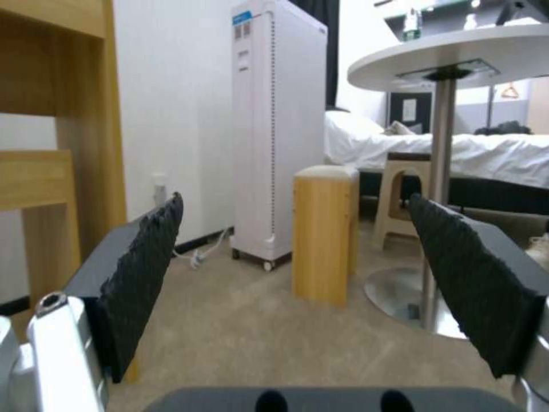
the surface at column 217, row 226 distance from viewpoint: 1.9 metres
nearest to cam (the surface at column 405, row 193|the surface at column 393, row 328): the surface at column 393, row 328
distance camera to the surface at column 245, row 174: 1.5 metres
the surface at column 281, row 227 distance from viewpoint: 1.5 metres
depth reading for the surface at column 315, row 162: 1.7 metres
